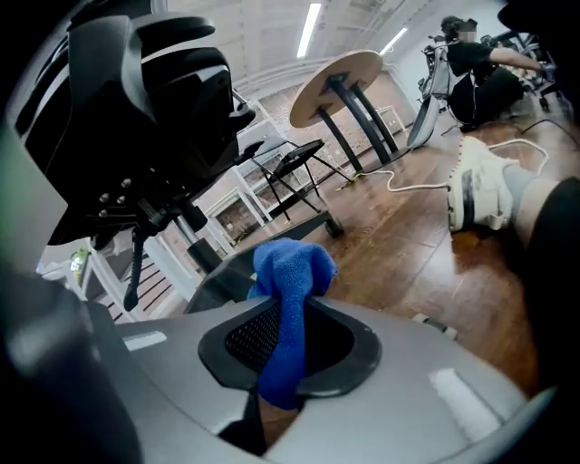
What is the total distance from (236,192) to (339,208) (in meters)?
1.876

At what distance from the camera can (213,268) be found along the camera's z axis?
0.867ft

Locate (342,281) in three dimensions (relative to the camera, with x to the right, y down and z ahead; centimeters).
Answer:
(10.4, 11.1, 26.5)

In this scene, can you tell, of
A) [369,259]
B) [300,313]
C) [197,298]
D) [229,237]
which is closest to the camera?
[300,313]

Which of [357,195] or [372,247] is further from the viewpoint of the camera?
[357,195]

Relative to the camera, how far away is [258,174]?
2628 millimetres

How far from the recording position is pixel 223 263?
0.899ft

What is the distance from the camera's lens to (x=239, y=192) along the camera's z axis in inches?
81.55

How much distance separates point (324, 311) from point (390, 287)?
0.579ft

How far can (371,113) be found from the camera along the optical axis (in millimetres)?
917

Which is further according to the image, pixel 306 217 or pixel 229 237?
pixel 229 237

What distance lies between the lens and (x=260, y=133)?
7.192ft

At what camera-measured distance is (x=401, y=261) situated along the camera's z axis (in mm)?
205

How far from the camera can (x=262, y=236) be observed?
1.380 meters

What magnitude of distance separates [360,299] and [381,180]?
657 millimetres

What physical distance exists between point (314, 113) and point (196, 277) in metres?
2.041

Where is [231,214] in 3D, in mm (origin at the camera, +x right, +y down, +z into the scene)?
(-1222, -277, 2624)

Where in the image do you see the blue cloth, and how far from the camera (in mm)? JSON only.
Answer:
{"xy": [287, 281], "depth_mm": 95}
